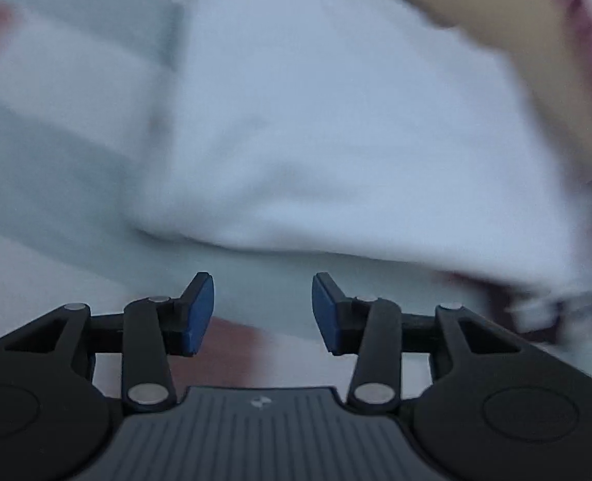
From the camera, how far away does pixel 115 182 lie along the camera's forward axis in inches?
6.73

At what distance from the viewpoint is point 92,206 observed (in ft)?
0.531

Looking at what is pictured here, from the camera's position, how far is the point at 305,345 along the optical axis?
202 millimetres

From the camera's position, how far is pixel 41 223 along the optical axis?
0.147 m

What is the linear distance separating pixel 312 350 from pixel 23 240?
0.155 meters

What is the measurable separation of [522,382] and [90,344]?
9.8 centimetres

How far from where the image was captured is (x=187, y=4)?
227mm

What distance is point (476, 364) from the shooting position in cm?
7.2

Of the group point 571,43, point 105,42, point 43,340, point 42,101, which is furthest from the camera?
point 571,43

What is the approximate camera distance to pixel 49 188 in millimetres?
152

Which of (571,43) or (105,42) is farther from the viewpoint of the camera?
(571,43)

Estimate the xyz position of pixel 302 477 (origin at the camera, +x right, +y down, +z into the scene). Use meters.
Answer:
(0.002, 0.034, 0.048)

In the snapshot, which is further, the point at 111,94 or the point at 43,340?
the point at 111,94

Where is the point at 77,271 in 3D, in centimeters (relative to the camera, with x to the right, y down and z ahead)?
(-9.6, 1.6, 15.1)

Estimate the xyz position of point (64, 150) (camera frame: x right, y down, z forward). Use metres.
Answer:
(-0.113, -0.042, 0.160)

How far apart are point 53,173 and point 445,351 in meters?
0.175

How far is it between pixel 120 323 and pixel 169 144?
0.373 ft

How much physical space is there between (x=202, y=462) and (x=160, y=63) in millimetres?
217

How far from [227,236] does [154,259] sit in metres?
0.038

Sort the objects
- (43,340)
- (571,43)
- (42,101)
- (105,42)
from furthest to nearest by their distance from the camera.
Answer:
(571,43)
(105,42)
(42,101)
(43,340)

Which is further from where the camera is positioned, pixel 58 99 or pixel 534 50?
pixel 534 50

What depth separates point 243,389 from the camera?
0.215 ft

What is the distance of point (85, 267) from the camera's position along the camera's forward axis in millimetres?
154
